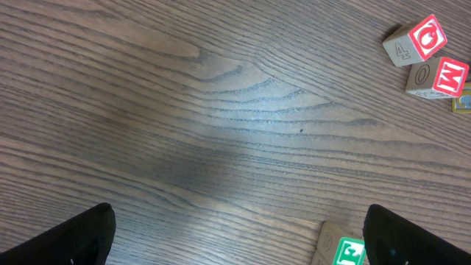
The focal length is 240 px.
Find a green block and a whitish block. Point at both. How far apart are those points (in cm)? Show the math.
Green block: pixel (355, 250), depth ≈ 21.6 cm
Whitish block: pixel (417, 40), depth ≈ 20.5 cm
Gap in the image plane ≈ 19.4 cm
Depth gap = 21.6 - 20.5 = 1.1 cm
Straight-line distance = √(gap in the image plane² + depth gap²) = √(19.4² + 1.1²) = 19.4 cm
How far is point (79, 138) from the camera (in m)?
0.20
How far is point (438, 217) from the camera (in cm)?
26.4
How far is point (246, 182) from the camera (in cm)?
22.5
